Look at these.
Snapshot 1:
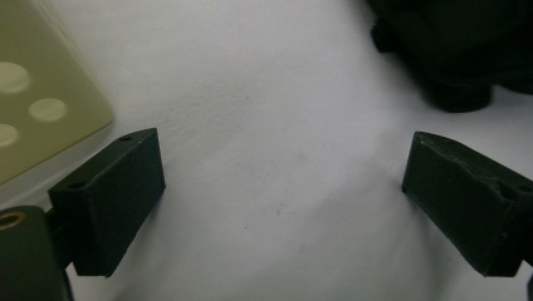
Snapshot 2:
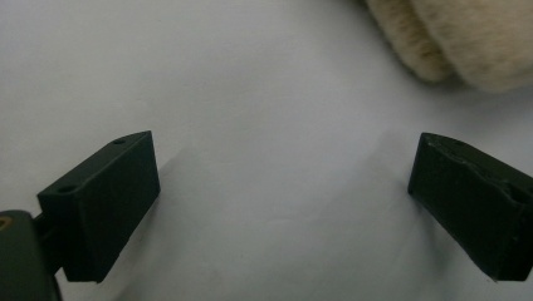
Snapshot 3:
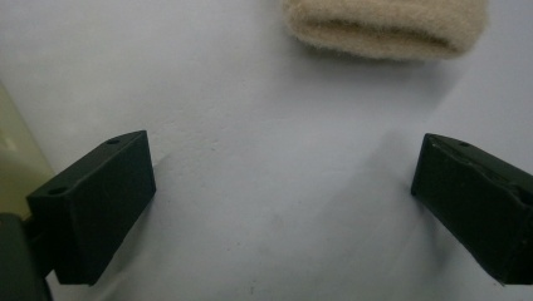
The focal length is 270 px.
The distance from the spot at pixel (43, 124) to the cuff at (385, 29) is 137 mm.
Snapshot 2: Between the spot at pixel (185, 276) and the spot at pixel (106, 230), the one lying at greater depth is the spot at pixel (185, 276).
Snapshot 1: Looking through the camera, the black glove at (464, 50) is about 101 mm away.
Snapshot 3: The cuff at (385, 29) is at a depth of 102 mm.
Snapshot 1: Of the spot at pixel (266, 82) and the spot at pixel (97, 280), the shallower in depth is the spot at pixel (97, 280).
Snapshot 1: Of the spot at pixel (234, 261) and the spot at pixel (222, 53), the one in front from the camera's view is the spot at pixel (234, 261).
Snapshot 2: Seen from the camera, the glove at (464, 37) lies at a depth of 98 mm.
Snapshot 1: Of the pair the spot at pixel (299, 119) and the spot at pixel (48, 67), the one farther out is the spot at pixel (299, 119).
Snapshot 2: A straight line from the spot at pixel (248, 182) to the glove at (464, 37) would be 95 mm long.
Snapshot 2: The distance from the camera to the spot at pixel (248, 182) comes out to 101 mm.
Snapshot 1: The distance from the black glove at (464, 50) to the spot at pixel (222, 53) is 99 mm.
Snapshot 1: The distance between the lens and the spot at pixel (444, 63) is 106 mm.
